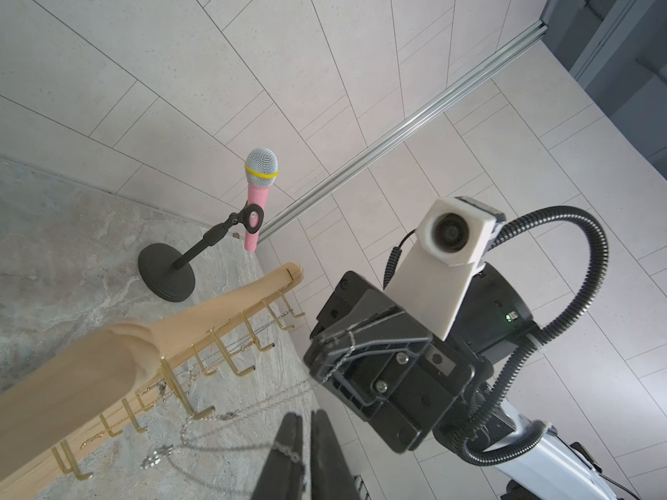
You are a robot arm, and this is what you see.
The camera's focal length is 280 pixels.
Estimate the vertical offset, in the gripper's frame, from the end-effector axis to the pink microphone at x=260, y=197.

0.037 metres down.

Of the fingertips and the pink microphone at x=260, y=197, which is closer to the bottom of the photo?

The fingertips.

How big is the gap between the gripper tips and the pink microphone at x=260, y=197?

0.388 metres.

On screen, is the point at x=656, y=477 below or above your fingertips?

Below.

